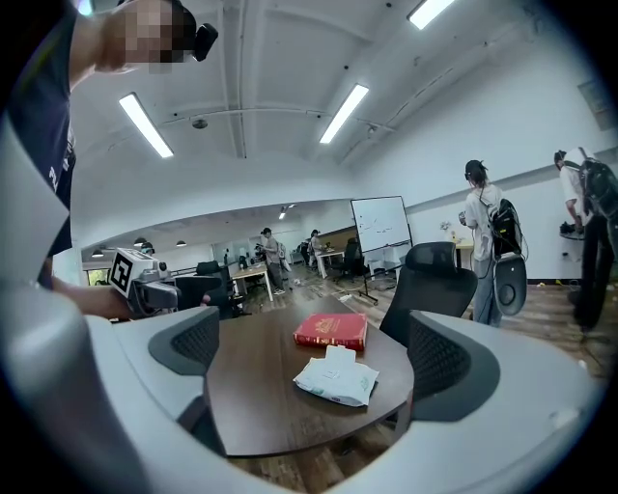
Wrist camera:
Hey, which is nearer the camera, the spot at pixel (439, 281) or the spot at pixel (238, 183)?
The spot at pixel (439, 281), I think.
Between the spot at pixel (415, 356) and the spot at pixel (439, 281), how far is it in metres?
I'd say 0.81 m.
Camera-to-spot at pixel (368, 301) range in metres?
The depth is 2.27 m.
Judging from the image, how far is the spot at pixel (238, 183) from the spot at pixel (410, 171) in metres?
About 3.56 m apart.
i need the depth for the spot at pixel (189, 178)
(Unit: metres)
It's 2.59 m away.
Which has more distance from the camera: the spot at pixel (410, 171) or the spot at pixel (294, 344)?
Probably the spot at pixel (410, 171).
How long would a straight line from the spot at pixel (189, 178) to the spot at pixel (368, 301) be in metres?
Roughly 4.42 m in a straight line.
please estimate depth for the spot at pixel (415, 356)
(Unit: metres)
Maybe 0.07 m.
